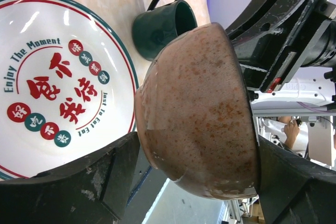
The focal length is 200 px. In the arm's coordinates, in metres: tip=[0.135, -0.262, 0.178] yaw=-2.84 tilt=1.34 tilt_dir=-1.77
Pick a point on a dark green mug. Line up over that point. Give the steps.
Dark green mug: pixel (161, 28)
Where the gripper would land: (61, 139)
Gap right in the picture ≈ 0.092 m
Gap up in the picture ≈ 0.166 m
Picture right, in the arm's axes = (cos(yaw), sin(yaw)) = (cos(-2.84), sin(-2.84)) = (-0.955, -0.297)
Picture up, in the arm's axes = (-sin(yaw), cos(yaw)) = (0.297, -0.955)
Move = gap right × picture right + gap up × picture up = 0.092 × (-0.955, -0.297) + 0.166 × (0.297, -0.955) = (-0.039, -0.186) m
Target = tip + move = (0.135, -0.262) + (-0.039, -0.186) = (0.096, -0.448) m
Distance to move = √((-0.039)² + (-0.186)²) = 0.190 m
Lined up before moving (within 0.02 m)? 0.190 ≥ 0.02, so no
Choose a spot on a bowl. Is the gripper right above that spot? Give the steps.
Bowl: pixel (196, 93)
Where the gripper would land: (61, 139)
Gap right in the picture ≈ -0.044 m (as if seen from straight overhead; perspective puts the point's pixel right of the landing spot)
Gap up in the picture ≈ 0.021 m
Picture right, in the arm's axes = (cos(yaw), sin(yaw)) = (cos(-2.84), sin(-2.84)) = (-0.955, -0.297)
Picture up, in the arm's axes = (-sin(yaw), cos(yaw)) = (0.297, -0.955)
Move = gap right × picture right + gap up × picture up = -0.044 × (-0.955, -0.297) + 0.021 × (0.297, -0.955) = (0.048, -0.007) m
Target = tip + move = (0.135, -0.262) + (0.048, -0.007) = (0.183, -0.269) m
Distance to move = √(0.048² + (-0.007)²) = 0.049 m
Lined up (within 0.02 m)? 0.049 ≥ 0.02, so no
